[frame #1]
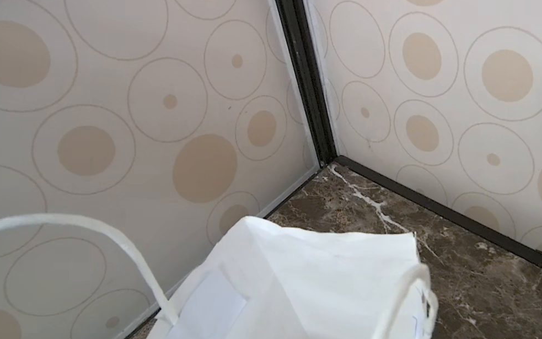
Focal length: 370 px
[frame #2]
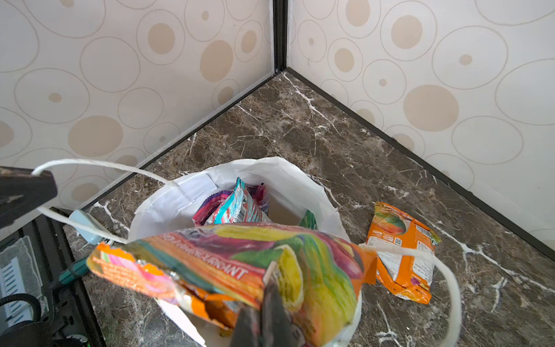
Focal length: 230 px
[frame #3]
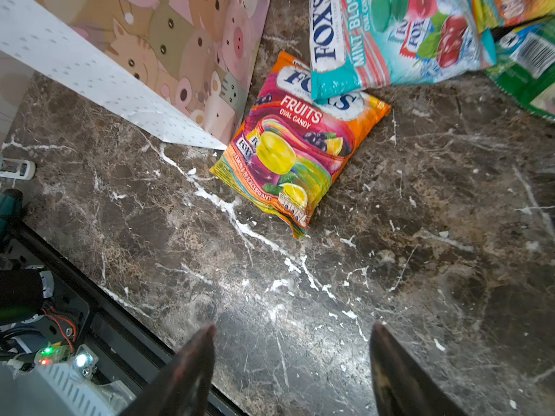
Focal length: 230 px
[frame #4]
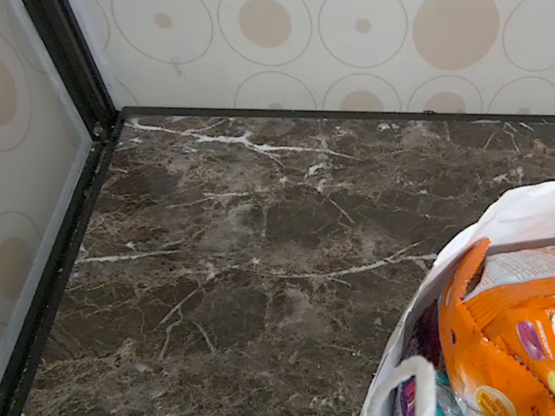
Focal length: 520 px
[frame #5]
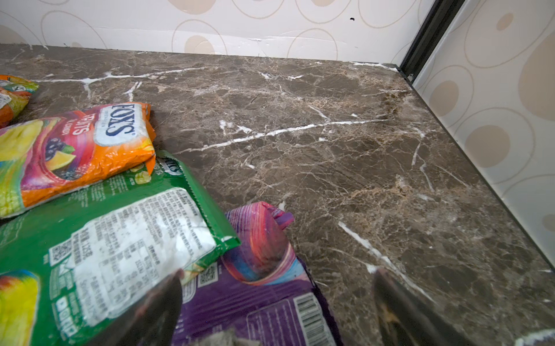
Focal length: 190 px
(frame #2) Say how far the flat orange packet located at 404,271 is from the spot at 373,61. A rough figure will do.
42 cm.
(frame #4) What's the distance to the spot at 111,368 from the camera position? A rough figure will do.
50 cm.
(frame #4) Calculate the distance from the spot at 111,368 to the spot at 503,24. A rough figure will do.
54 cm.
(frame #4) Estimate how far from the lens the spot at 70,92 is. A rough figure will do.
70 cm.
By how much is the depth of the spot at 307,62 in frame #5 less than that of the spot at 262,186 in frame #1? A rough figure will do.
34 cm.
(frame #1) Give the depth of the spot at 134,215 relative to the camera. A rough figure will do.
57 cm.
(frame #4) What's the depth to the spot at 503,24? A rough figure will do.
59 cm.
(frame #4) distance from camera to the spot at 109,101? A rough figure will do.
74 cm.
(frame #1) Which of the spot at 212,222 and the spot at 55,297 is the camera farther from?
The spot at 212,222.
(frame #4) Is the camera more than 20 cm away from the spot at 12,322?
Yep.
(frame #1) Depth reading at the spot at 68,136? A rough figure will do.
49 cm.
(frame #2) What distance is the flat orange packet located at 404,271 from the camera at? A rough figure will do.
41 cm.
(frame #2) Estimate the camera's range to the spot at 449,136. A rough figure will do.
51 cm.
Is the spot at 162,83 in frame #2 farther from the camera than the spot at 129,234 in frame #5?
Yep.
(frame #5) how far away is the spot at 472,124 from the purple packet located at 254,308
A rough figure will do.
40 cm.
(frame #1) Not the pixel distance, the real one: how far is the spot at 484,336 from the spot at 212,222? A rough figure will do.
45 cm.
